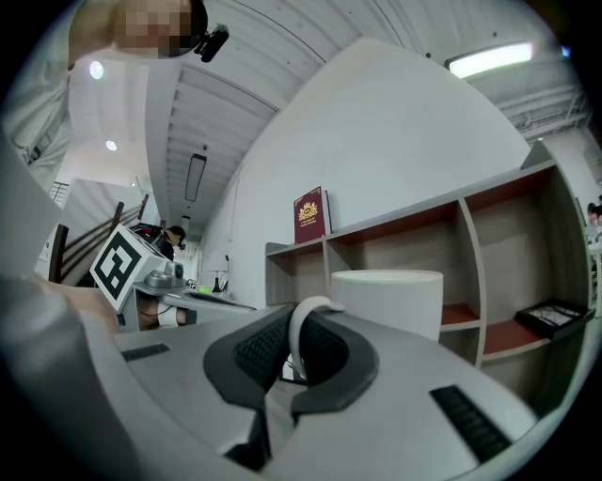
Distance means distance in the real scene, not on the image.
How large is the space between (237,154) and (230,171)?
0.394m

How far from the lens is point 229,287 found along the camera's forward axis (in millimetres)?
1287

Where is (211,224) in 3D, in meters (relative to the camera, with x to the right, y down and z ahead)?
(-2.042, -0.299, 2.922)

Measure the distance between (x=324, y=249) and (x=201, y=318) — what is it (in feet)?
1.000

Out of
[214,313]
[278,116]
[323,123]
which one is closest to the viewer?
[214,313]

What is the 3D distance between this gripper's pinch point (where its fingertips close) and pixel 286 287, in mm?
533

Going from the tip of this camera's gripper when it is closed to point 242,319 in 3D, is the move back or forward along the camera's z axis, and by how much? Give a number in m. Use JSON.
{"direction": "back", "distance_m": 0.027}

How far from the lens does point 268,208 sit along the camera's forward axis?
0.918 metres

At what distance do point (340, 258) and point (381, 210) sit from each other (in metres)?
0.189

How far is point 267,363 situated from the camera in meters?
0.071

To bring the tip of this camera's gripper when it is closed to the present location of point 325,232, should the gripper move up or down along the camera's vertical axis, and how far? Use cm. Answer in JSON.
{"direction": "up", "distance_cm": 7.1}

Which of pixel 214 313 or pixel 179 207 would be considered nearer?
pixel 214 313

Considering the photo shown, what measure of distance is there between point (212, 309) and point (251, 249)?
37.11 inches

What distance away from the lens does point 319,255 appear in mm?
542

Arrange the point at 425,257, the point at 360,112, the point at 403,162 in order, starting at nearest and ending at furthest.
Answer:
the point at 425,257 < the point at 403,162 < the point at 360,112

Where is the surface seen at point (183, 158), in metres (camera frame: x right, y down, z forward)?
(-1.818, -1.244, 1.666)

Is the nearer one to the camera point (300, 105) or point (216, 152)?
point (300, 105)

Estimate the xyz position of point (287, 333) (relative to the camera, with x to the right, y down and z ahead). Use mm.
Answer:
(-10, 72, 95)

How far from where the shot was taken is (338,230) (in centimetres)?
48.7

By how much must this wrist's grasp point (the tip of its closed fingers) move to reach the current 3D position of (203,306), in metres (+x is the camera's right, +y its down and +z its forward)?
(-0.087, 0.014, 0.007)

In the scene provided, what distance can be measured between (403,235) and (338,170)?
0.356 meters

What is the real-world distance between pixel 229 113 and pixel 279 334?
2088mm

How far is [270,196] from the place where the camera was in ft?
3.053

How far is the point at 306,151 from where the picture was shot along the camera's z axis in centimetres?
71.6

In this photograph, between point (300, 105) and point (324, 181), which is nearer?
point (324, 181)

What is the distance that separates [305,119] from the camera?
790mm

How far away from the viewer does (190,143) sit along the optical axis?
4.826ft
